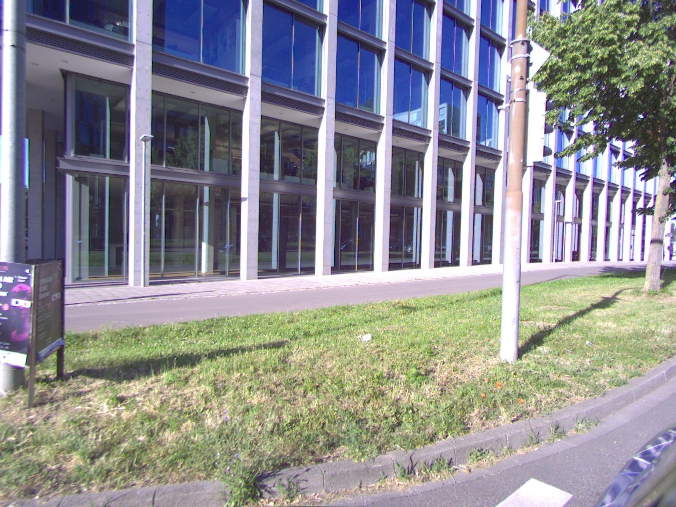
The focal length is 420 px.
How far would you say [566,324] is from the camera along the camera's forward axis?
269 inches

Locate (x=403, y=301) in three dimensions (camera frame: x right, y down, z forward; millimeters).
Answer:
(1679, 1200, 10976)

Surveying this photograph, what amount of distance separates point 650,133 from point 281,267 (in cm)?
1500

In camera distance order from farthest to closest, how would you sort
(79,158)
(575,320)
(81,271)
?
(81,271) > (79,158) > (575,320)

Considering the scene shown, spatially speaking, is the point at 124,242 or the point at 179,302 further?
the point at 124,242

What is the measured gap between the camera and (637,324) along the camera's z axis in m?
7.56

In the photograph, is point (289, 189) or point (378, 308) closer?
point (378, 308)

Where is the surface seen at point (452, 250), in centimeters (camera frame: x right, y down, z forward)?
(815, -20, 3080)

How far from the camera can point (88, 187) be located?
543 inches

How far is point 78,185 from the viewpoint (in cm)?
1354

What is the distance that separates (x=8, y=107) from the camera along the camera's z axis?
137 inches

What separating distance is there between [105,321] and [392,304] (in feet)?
21.0

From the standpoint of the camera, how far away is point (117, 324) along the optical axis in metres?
7.48

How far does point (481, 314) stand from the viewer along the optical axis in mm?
7843

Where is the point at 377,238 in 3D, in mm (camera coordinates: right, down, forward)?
(1928, -716, 20874)

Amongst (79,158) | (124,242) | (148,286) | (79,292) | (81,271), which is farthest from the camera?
(81,271)

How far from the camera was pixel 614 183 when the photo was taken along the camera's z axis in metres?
41.8

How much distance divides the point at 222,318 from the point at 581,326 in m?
6.36

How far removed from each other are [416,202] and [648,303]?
1541 centimetres

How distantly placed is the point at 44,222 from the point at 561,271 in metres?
27.4

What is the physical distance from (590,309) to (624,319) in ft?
3.66

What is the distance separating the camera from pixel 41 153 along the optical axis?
1740 centimetres

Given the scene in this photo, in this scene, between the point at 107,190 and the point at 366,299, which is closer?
the point at 366,299
